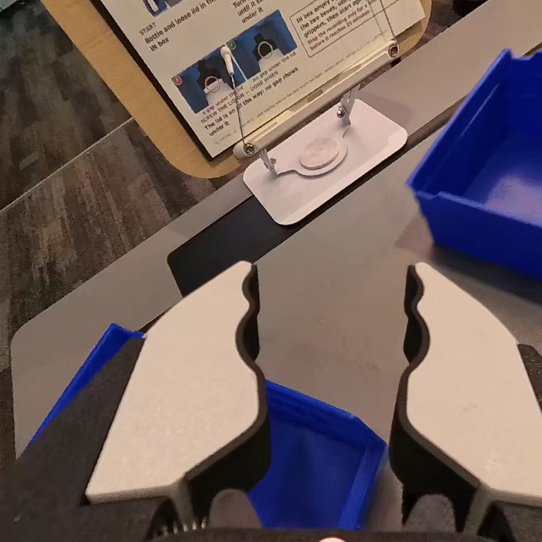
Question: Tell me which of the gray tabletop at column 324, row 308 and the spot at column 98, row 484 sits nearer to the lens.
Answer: the spot at column 98, row 484

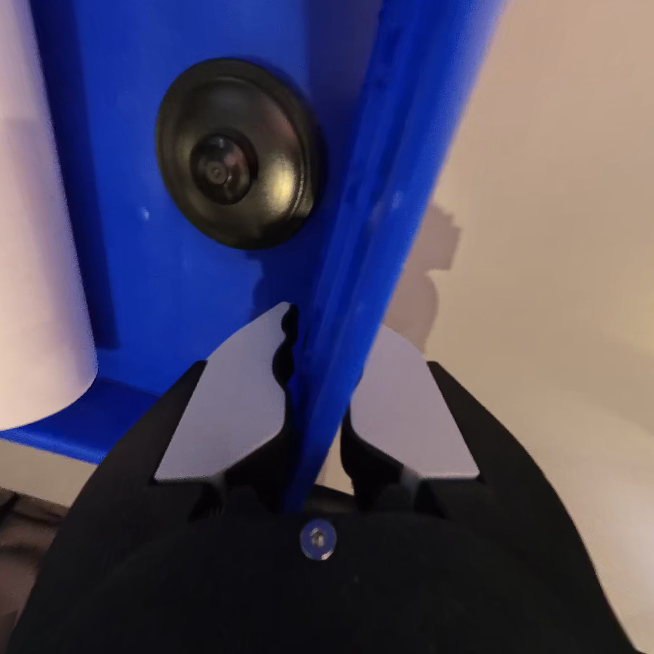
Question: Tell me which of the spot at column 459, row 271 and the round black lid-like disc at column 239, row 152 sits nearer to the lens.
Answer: the round black lid-like disc at column 239, row 152

